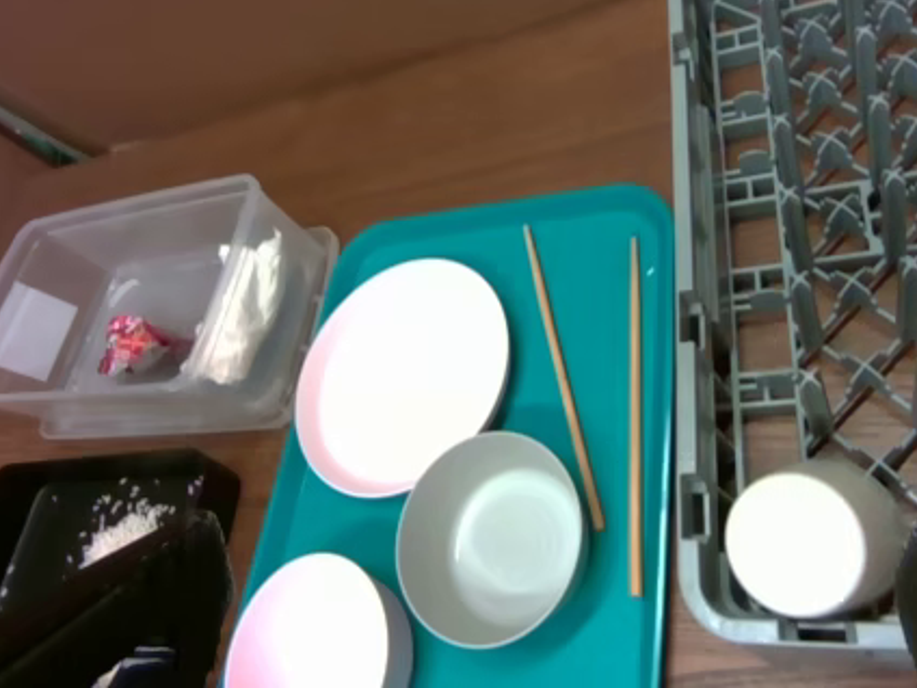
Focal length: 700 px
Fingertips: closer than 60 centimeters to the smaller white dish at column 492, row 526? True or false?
True.
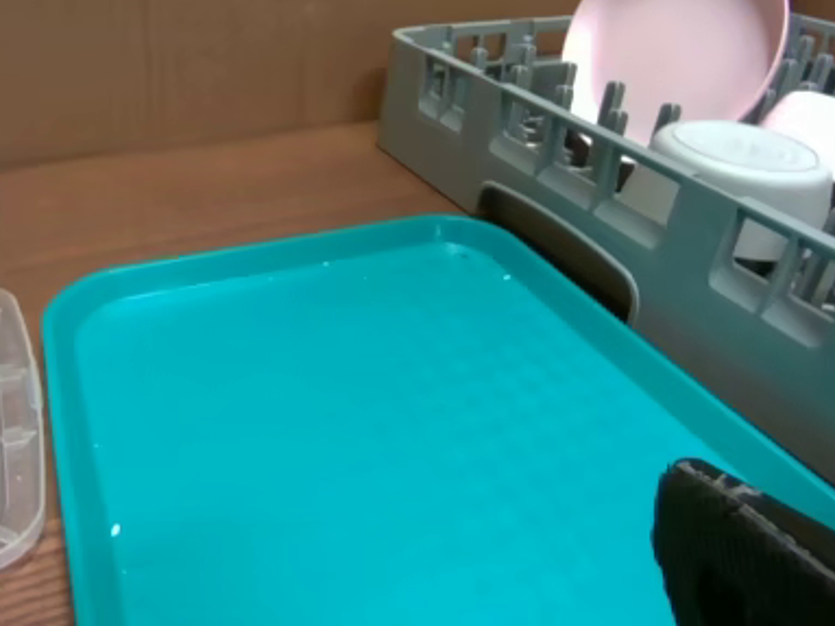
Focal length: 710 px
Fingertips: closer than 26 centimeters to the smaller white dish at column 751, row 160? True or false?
False.
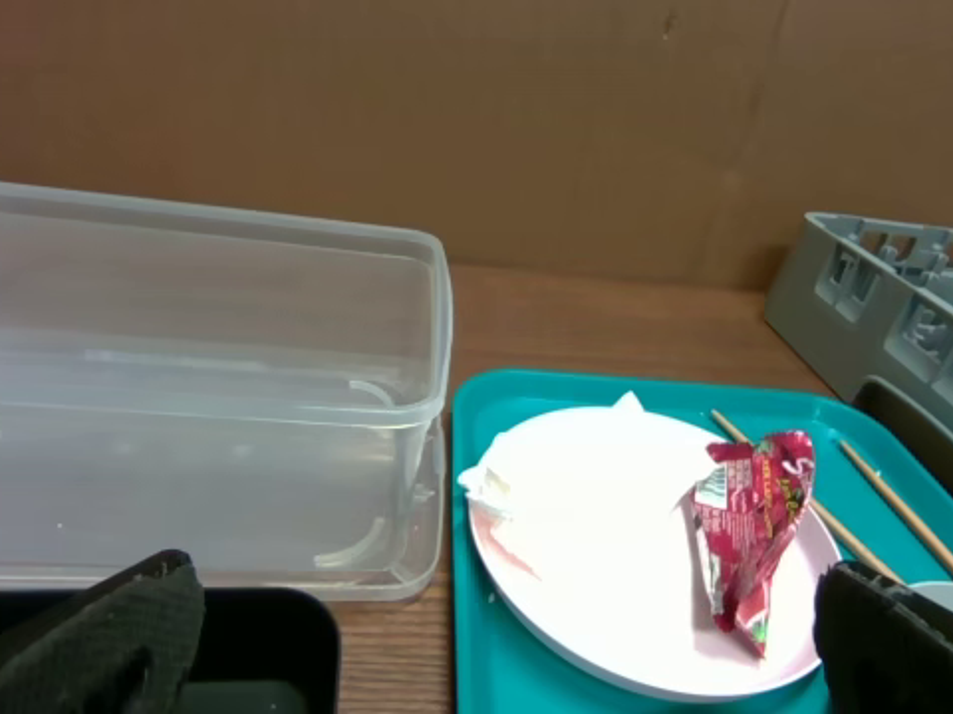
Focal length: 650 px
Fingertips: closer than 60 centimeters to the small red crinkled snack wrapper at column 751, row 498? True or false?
True.
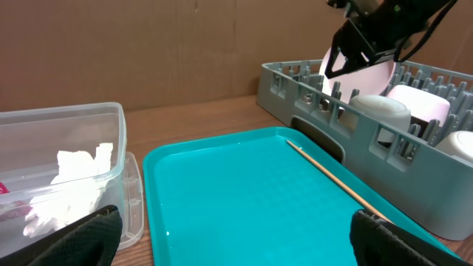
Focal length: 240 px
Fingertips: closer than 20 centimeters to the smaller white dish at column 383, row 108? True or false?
False.
